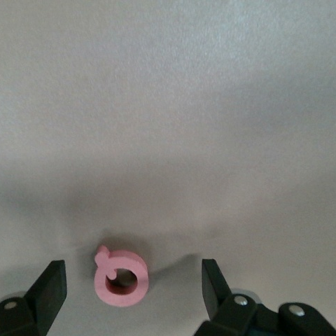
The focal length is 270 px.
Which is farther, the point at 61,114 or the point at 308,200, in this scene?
the point at 308,200

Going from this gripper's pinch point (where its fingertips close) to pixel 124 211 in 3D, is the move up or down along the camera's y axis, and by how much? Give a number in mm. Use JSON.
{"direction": "up", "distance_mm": 35}

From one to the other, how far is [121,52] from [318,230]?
0.152 meters

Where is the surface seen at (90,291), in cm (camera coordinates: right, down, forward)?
(-4.7, 7.5, 16.1)

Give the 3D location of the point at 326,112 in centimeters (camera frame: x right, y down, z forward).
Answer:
(8.7, -3.0, 15.4)

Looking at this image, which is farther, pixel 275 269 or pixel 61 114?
pixel 275 269

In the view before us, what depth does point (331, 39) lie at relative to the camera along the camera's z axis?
5.79 inches

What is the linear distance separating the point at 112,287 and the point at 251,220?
91 millimetres

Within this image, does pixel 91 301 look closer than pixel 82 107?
No

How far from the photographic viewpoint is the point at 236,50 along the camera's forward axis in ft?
0.472

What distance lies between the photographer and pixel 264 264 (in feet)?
0.548

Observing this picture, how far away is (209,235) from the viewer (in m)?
0.161

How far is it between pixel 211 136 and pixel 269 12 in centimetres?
7.0

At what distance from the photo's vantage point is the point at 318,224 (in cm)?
16.5

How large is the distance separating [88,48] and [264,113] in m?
0.100

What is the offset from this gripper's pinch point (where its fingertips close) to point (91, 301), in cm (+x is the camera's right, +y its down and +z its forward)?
(-2.6, 2.2, 0.0)

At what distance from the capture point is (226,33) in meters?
0.142

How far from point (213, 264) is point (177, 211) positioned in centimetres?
3.5

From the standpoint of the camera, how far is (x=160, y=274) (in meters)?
0.163

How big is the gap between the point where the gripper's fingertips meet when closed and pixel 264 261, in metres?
0.079

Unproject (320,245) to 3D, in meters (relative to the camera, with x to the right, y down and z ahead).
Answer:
(0.092, 0.047, 0.168)

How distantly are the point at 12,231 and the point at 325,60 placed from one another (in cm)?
19.8

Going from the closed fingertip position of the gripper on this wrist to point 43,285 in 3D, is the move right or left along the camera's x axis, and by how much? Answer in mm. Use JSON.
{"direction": "left", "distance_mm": 36}

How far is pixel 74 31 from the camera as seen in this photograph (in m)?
0.135

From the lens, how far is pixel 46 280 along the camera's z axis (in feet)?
0.406
